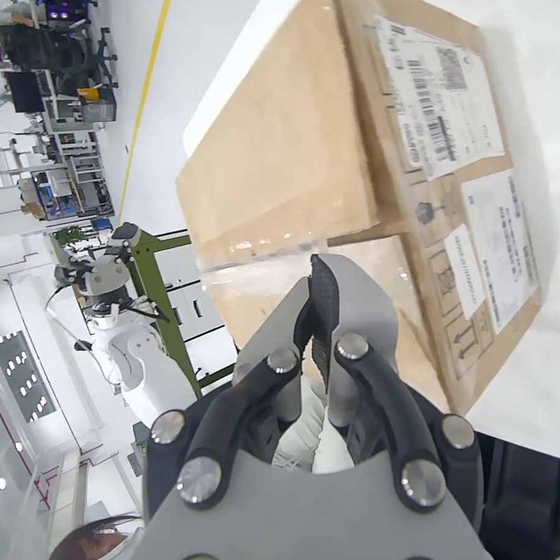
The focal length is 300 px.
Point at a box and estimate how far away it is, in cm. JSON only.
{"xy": [361, 127], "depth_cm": 13.5}
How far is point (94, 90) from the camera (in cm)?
341.2
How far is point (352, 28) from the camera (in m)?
0.12
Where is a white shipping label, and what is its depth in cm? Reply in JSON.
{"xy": [460, 254], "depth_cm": 16.8}
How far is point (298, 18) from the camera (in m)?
0.14
